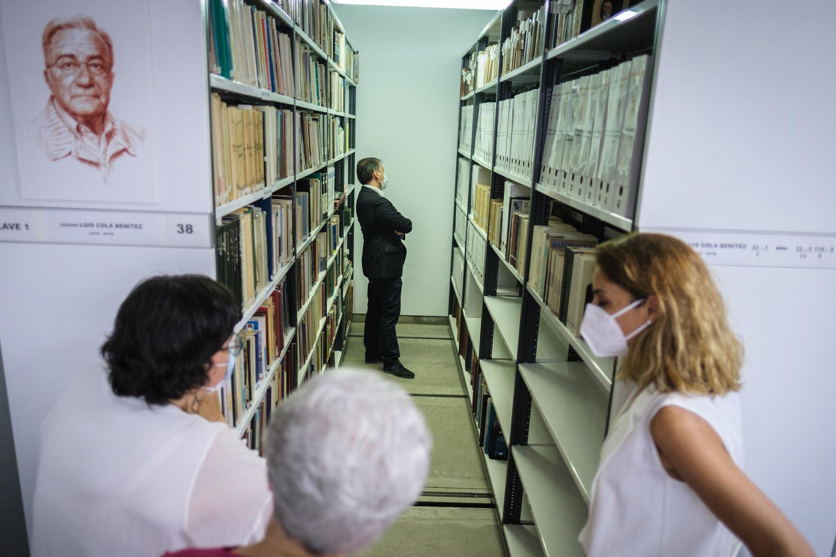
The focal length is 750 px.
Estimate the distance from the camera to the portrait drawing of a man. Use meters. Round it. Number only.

2.1

